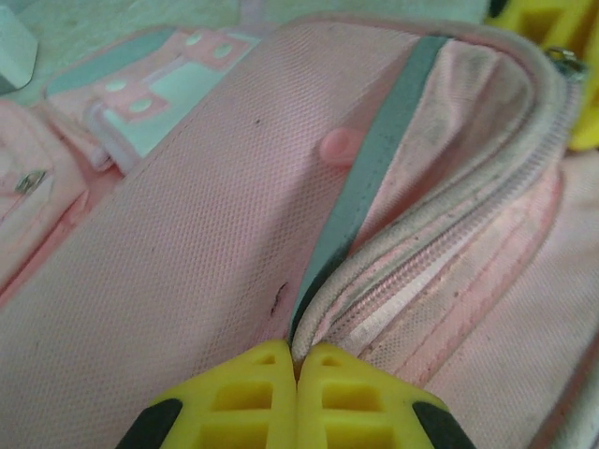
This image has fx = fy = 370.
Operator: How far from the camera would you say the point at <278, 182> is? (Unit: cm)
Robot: roughly 14.1 centimeters
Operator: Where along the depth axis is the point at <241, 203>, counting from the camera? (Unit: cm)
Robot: roughly 14.2 centimeters
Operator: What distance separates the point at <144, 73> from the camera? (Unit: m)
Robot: roughly 0.212 meters
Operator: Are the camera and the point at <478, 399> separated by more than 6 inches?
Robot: no
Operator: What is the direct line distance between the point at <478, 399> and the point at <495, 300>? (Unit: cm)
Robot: roughly 3.0 centimeters
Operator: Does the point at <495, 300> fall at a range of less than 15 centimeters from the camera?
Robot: yes
